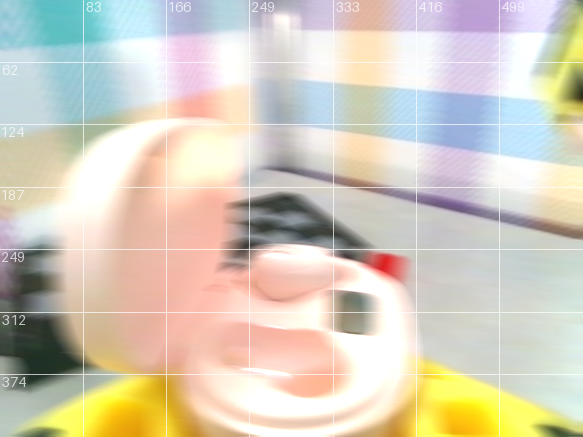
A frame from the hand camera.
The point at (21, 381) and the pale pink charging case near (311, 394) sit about 387 mm from each other.
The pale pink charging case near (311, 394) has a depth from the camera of 63 mm.
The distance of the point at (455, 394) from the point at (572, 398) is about 355 mm.
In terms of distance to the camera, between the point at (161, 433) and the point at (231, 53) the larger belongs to the point at (231, 53).
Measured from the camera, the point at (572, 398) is 338 mm away.
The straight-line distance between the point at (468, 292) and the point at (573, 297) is 111 mm.
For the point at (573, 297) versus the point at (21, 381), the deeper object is the point at (573, 297).
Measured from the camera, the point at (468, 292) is 470 mm away.
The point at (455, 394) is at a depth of 69 mm.
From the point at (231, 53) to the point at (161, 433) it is 738 mm.
